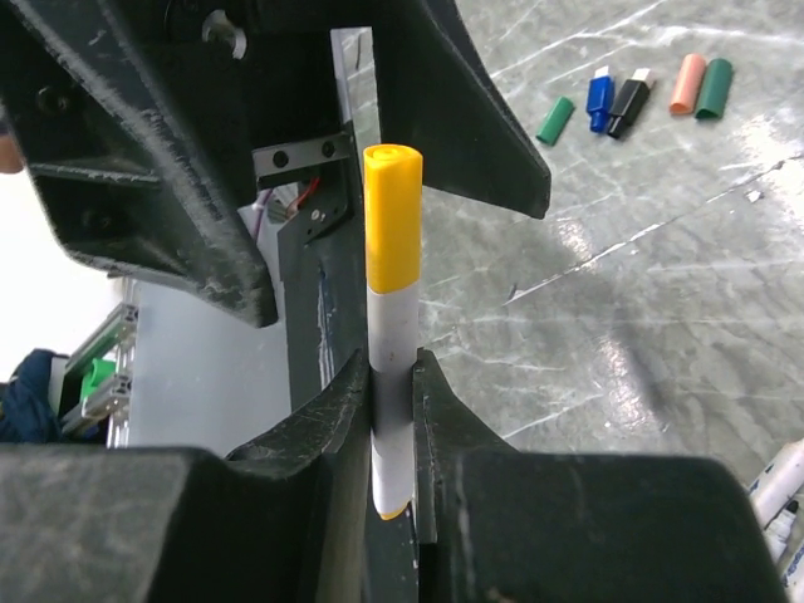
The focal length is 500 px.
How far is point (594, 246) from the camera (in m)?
0.294
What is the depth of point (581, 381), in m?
0.278
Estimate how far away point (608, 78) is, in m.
0.302
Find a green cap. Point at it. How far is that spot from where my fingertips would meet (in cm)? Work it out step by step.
Where the fingertips would meet: pixel (393, 360), depth ≈ 14.9 cm
Green cap: pixel (712, 94), depth ≈ 26.0 cm
Forward = object depth - fingertip depth = 26.0 - 14.9 = 11.1 cm
Right of the fingertips ≈ 16.6 cm
Down from the fingertips ≈ -12.7 cm
Total distance = sqrt(forward^2 + right^2 + down^2) = sqrt(11.1^2 + 16.6^2 + (-12.7)^2) = 23.7 cm
